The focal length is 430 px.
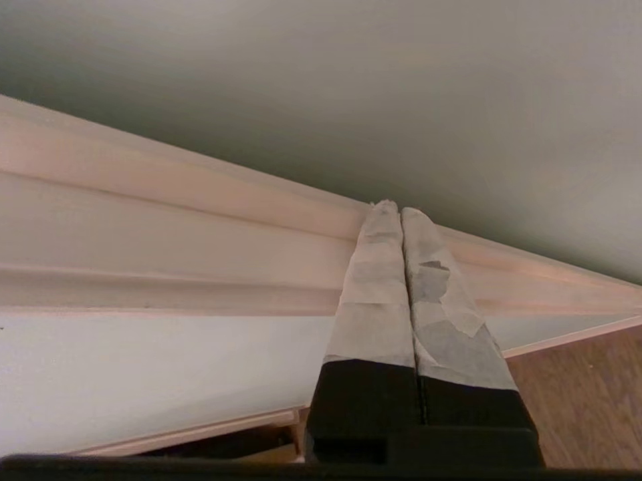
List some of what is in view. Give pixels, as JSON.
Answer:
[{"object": "grey-green panel", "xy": [462, 100]}]

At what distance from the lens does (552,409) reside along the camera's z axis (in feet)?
2.489

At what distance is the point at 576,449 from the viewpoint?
72.2 cm

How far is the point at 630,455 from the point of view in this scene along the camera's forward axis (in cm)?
66.6

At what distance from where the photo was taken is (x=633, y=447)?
2.178 ft

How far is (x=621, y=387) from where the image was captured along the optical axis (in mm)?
688
